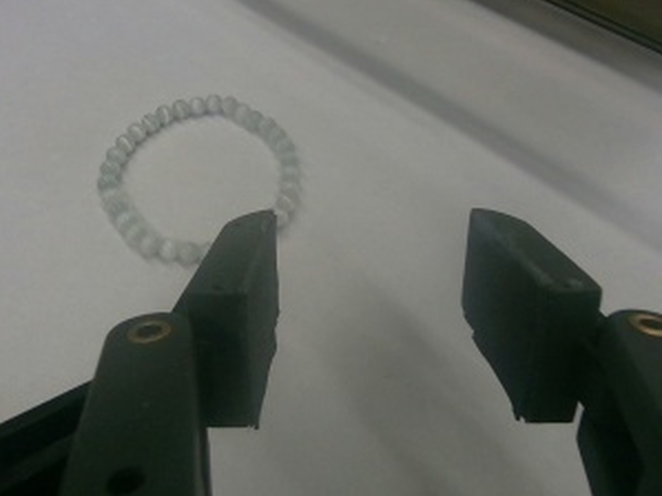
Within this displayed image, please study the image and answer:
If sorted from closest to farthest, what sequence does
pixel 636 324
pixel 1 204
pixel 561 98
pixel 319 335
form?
pixel 636 324 < pixel 319 335 < pixel 1 204 < pixel 561 98

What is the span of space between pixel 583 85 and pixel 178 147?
0.486 feet

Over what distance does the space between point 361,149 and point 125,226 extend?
0.078 m

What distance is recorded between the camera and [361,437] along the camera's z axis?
115 mm

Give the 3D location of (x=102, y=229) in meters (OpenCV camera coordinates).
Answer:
(-0.068, -0.006, 0.145)

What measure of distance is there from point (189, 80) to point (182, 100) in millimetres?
11

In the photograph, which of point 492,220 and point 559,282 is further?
point 492,220

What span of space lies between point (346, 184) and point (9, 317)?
10.2 cm

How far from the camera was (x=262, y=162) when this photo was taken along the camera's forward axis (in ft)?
0.516

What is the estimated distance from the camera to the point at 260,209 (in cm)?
14.8

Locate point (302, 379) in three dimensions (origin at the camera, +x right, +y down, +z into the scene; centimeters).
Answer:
(-0.7, 3.3, 12.2)

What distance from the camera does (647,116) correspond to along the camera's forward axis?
0.556ft

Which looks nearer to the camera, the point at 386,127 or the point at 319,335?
the point at 319,335

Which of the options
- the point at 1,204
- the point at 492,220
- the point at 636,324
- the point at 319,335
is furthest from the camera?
the point at 1,204

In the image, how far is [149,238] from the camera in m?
0.141

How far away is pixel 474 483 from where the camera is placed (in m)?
0.110

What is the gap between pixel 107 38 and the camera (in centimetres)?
19.1

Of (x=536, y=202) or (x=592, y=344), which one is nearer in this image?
(x=592, y=344)

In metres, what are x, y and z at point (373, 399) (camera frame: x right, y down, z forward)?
(0.011, 0.038, 0.120)

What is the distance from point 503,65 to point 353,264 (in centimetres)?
10.5

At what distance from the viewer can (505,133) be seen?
16.5cm

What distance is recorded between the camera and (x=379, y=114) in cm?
16.9

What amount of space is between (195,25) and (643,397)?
19.9 cm
